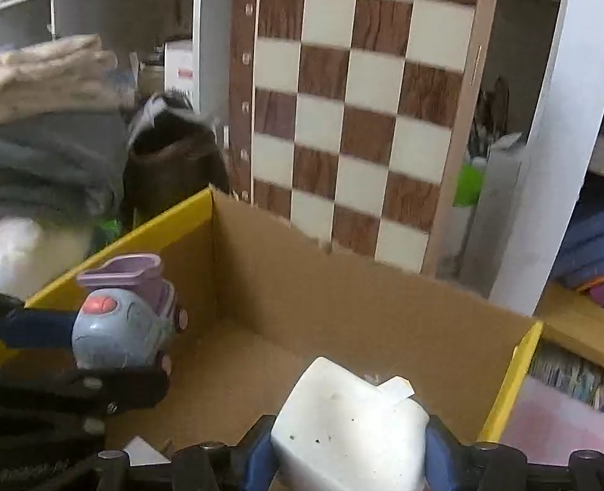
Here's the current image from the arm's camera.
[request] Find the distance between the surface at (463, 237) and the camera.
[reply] Approximately 424 millimetres.
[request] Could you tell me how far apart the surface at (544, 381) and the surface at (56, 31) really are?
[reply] Approximately 909 millimetres.
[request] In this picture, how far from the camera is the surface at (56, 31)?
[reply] Approximately 689 millimetres.
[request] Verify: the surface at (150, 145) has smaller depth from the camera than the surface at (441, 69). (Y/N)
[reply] N.
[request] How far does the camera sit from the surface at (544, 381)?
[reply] Approximately 374 millimetres.
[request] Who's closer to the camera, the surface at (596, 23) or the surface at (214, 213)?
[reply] The surface at (596, 23).
